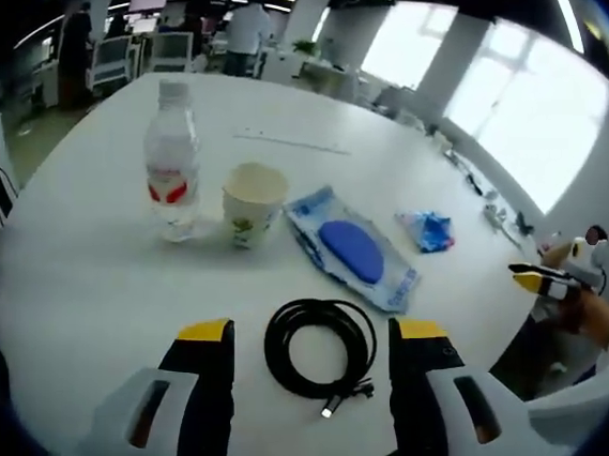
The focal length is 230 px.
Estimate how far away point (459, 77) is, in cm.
176.6
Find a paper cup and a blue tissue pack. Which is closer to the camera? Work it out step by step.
Paper cup: at (256, 188), depth ~ 23.6 cm
Blue tissue pack: at (341, 242), depth ~ 30.9 cm
Comparison: 23.6 < 30.9
Closer to the camera: paper cup
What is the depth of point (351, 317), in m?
0.248
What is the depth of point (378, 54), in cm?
307.8
